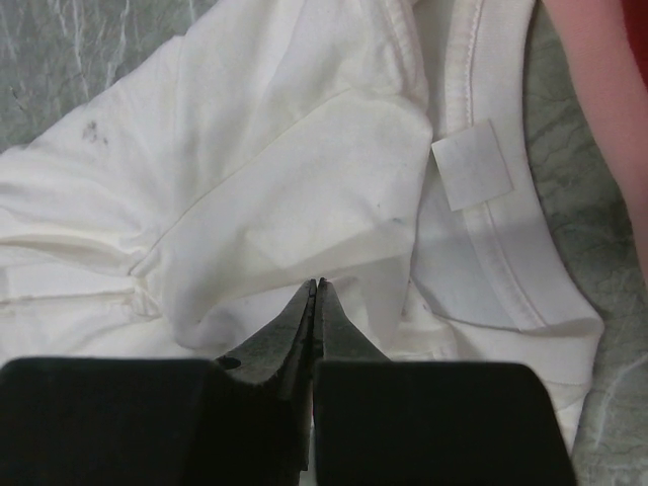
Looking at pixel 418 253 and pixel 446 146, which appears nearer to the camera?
pixel 446 146

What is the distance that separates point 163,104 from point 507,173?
0.614ft

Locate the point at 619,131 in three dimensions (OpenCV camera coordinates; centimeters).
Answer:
(8.9, -3.4, 12.1)

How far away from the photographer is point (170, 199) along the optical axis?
9.75 inches

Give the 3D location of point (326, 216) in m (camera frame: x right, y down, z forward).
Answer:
(-0.003, -0.012, 0.199)

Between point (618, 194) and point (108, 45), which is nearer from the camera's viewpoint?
point (618, 194)

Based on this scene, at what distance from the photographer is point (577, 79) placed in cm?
12.9

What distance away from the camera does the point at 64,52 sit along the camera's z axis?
0.876ft

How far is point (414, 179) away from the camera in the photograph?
176 mm

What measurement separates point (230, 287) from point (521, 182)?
0.168 metres

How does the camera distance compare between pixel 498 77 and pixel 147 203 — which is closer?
pixel 498 77

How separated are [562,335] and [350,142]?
0.410 feet

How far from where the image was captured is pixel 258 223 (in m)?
0.217

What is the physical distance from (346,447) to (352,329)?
67 mm

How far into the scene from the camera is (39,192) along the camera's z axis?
1.000 ft

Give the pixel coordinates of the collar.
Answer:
(476, 61)

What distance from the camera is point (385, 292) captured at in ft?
0.658

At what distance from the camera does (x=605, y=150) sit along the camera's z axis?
0.430ft

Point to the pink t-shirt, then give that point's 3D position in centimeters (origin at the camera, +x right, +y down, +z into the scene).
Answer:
(608, 91), at (8.4, -4.5, 12.0)
